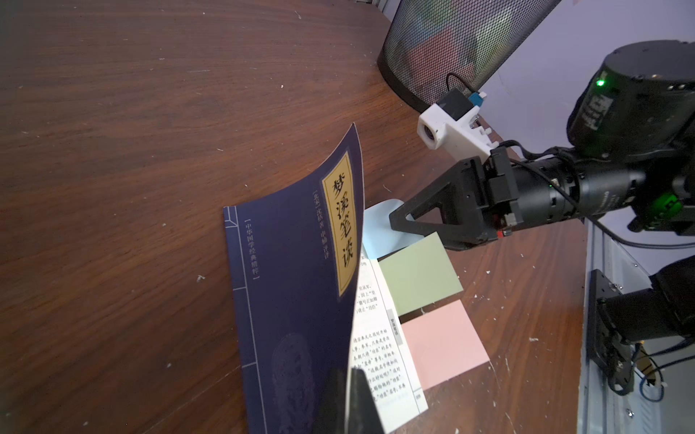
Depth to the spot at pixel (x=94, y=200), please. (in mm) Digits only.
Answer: 165
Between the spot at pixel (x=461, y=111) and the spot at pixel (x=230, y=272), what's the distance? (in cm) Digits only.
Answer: 24.2
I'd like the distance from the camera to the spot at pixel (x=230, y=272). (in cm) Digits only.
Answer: 17.9
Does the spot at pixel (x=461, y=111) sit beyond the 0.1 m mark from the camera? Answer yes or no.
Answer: yes
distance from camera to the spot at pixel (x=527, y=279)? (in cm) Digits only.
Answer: 33.6
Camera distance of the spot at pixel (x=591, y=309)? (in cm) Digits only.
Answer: 36.9
